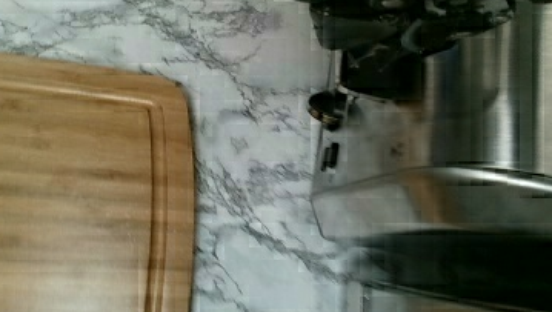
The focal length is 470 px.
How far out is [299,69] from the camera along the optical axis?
0.356 m

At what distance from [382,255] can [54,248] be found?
216 mm

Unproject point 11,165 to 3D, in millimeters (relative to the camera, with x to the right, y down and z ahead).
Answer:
(-158, 5, 288)

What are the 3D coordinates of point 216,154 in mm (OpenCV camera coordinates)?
(-42, -1, 334)

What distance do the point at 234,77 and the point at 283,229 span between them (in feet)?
0.378

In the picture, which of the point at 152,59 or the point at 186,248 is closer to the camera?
the point at 186,248

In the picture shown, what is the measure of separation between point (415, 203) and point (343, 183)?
0.067 meters

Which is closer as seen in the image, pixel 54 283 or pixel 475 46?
pixel 475 46

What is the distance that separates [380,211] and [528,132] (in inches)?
2.99

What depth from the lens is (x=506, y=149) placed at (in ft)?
0.570

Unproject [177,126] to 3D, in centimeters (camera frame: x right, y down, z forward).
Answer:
(-6.5, -1.9, 31.2)

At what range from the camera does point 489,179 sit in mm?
174

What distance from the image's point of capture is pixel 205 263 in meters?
0.320

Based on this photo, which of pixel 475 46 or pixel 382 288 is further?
pixel 382 288

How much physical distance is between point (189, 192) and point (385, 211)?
137mm

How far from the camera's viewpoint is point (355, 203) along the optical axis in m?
0.249

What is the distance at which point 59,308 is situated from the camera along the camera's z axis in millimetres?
280

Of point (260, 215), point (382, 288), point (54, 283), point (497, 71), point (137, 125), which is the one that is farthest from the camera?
point (260, 215)

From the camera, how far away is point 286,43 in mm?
358

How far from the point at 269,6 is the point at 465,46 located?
20.4 cm

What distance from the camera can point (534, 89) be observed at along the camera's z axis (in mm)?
176

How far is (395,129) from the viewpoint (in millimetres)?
209

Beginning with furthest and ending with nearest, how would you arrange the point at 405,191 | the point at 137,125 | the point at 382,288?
1. the point at 137,125
2. the point at 382,288
3. the point at 405,191
